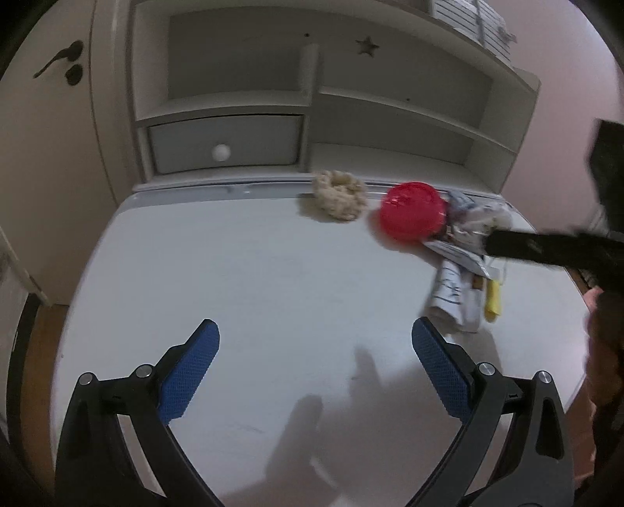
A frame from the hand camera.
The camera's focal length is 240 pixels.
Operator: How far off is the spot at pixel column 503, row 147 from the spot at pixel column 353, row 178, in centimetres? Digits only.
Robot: 42.4
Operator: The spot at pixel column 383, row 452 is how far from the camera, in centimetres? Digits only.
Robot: 11.9
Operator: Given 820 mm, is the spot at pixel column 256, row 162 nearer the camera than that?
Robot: yes
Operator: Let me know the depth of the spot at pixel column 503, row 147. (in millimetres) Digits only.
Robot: 375
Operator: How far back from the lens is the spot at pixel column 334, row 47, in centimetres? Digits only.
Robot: 31.6
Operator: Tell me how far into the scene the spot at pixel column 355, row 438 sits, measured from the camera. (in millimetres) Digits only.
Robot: 127
